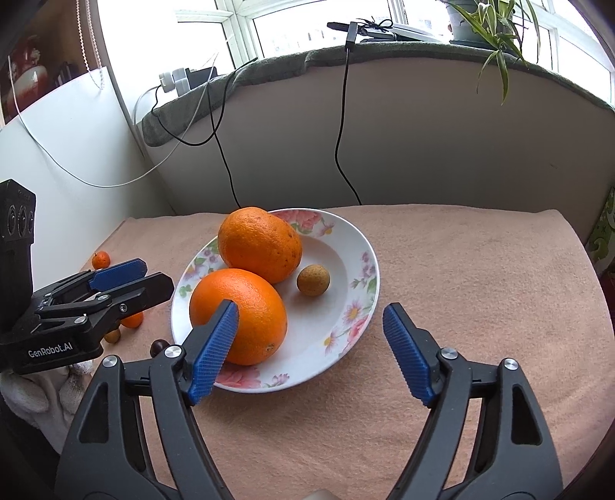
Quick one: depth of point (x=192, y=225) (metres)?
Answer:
Roughly 0.331 metres from the viewpoint.
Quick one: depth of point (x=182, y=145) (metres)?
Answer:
Roughly 0.427 metres from the viewpoint.
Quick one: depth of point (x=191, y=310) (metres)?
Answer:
Roughly 0.143 metres from the viewpoint.
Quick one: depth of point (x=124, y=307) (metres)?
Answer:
Roughly 0.099 metres from the viewpoint.
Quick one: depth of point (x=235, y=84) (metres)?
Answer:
Roughly 0.306 metres from the viewpoint.
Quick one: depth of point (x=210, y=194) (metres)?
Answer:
Roughly 0.504 metres from the viewpoint.
